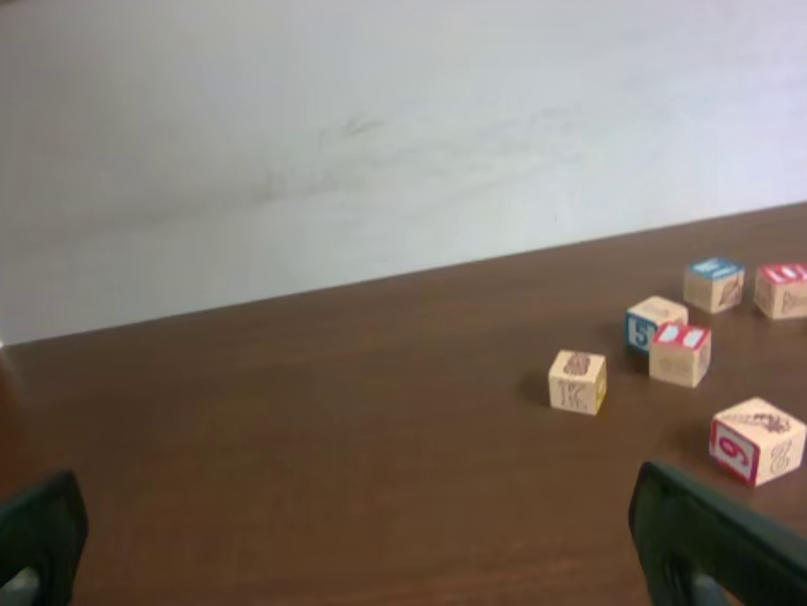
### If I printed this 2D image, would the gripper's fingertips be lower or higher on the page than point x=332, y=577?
higher

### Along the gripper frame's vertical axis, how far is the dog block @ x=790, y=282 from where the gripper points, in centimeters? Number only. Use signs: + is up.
-9.6

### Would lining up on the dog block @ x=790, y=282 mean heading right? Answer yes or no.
yes

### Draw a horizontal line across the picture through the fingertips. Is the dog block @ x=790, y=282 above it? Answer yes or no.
yes

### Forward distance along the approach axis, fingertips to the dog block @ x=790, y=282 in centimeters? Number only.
30.0

